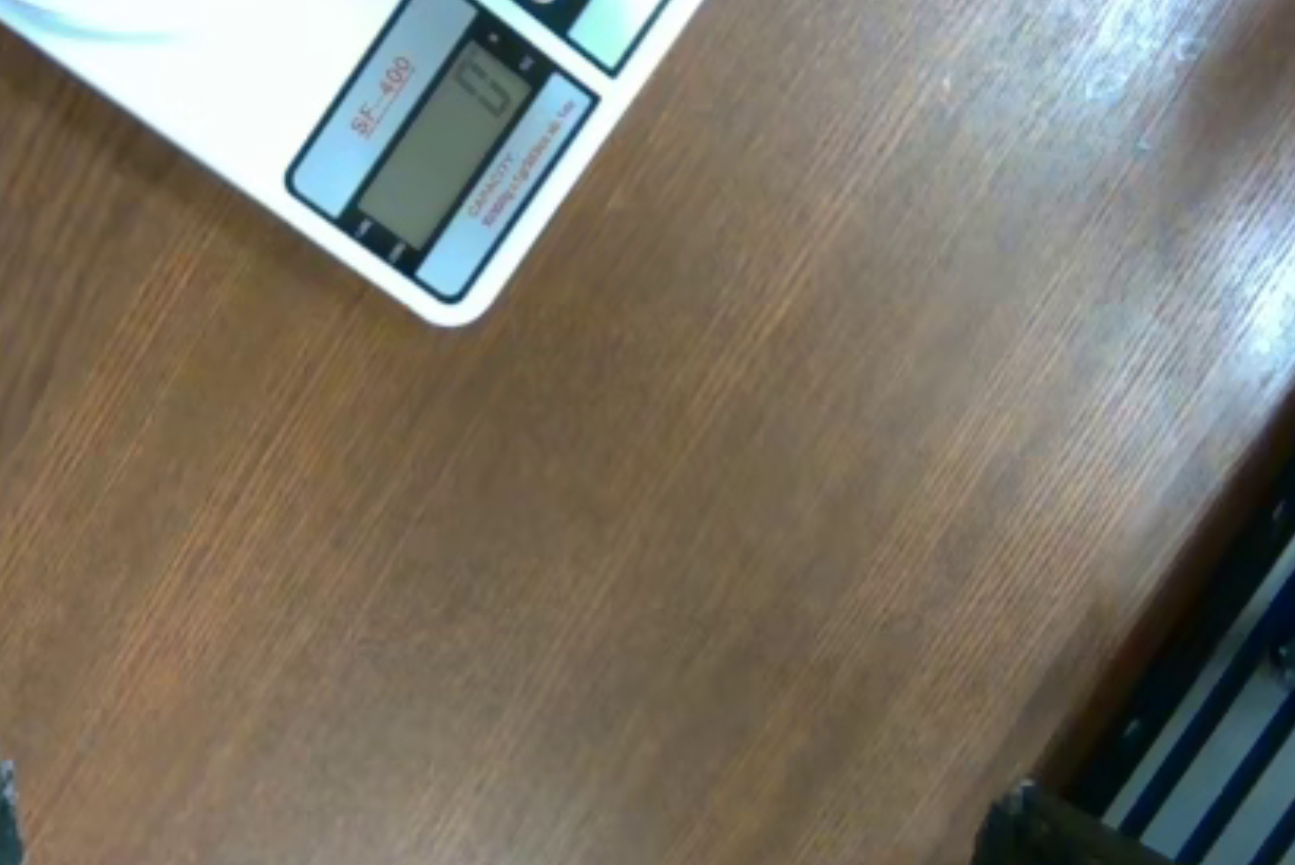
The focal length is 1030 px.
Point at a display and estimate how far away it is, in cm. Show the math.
Position in the image: (479, 99)
Endpoints: (387, 226), (502, 63)
Size in pixels = sqrt((502 - 387)**2 + (226 - 63)**2) = 199 px
Real size ~ 5.2 cm
Depth = focal length * real size / size in pixels = 1030 * 5.2 / 199 = 26.9 cm
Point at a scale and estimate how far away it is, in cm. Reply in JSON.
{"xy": [387, 52], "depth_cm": 26.3}
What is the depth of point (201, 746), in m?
0.302
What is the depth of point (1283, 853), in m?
0.297
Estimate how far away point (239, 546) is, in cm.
29.6
